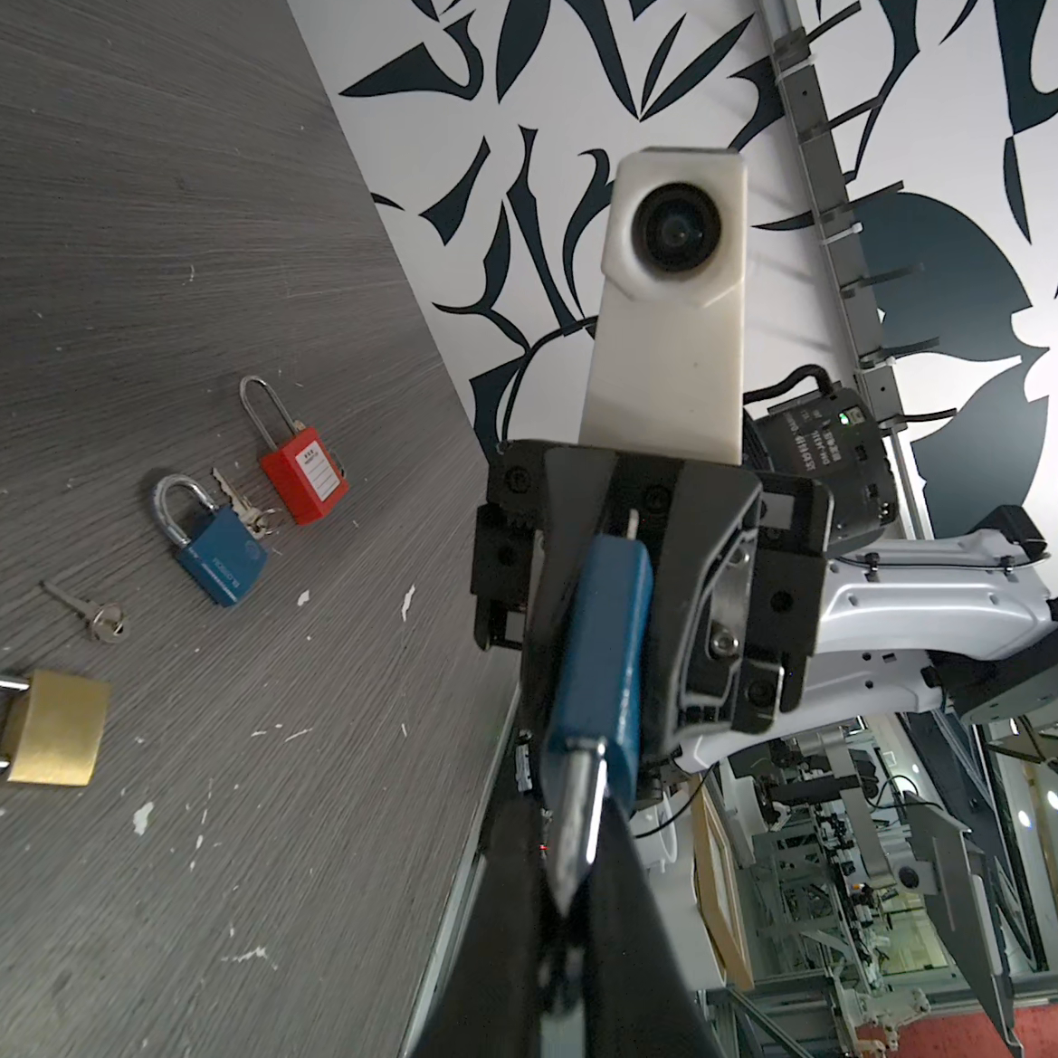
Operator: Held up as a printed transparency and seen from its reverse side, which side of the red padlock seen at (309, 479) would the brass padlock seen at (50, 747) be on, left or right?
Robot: right
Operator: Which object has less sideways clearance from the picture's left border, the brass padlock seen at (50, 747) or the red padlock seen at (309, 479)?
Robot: the brass padlock
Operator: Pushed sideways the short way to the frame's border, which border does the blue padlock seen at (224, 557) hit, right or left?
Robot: left
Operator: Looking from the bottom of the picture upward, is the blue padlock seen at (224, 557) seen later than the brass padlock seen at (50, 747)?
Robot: yes
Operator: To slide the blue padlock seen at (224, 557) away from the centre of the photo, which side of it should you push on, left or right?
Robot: right
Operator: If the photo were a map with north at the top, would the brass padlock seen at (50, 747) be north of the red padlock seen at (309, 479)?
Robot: no
